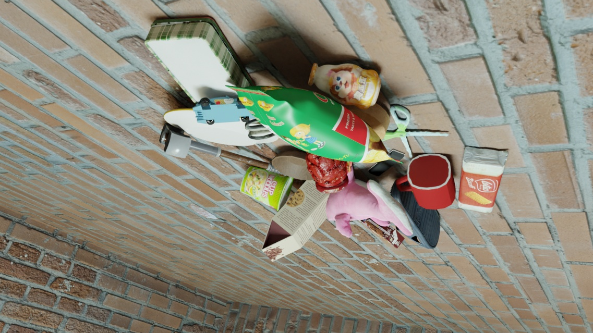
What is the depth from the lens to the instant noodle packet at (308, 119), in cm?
75.8
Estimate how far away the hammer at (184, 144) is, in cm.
108.3
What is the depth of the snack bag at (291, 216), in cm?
117.4
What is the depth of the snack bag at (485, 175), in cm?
96.4
